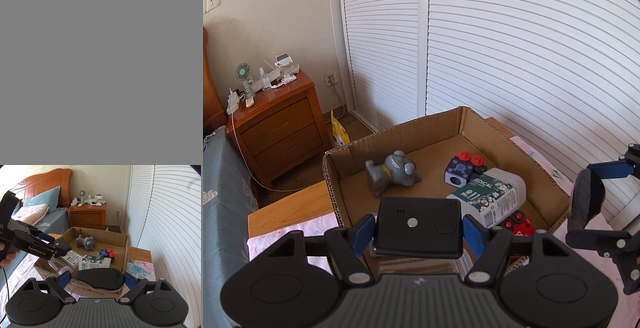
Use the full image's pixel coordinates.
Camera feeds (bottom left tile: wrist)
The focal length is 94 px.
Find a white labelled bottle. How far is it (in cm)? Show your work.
Position in the image: (94, 262)
Edges: (78, 263), (110, 260)
Size in pixels = √((110 − 78)² + (263 − 260)²) = 32 px
Actual size ≈ 8.8 cm
Depth = focal length × actual size ÷ size in pixels = 94 × 8.8 ÷ 32 = 25.9 cm
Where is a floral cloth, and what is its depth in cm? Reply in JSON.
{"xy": [138, 266], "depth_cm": 32.0}
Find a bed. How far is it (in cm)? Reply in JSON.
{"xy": [54, 219], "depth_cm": 86.3}
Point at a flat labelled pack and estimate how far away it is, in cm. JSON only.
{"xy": [73, 257], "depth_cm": 31.6}
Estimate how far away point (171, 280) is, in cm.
29.4
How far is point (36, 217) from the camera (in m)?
0.795
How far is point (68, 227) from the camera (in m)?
1.171
